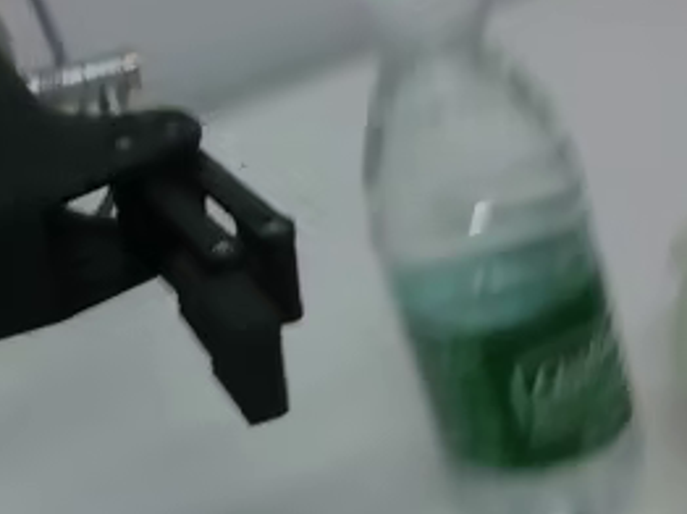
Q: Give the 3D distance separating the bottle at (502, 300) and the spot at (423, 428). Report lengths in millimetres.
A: I get 126 mm.
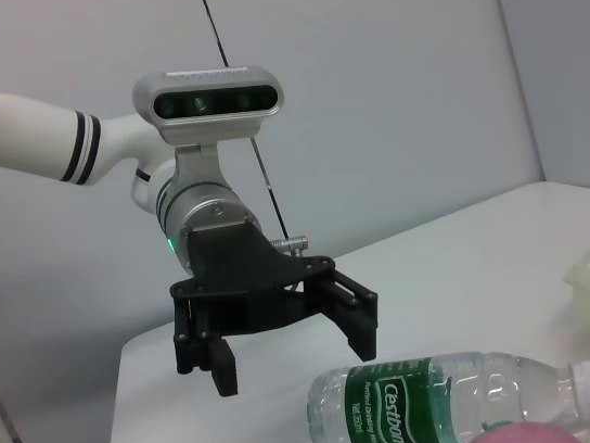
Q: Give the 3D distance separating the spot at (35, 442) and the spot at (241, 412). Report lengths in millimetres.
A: I get 423 mm.
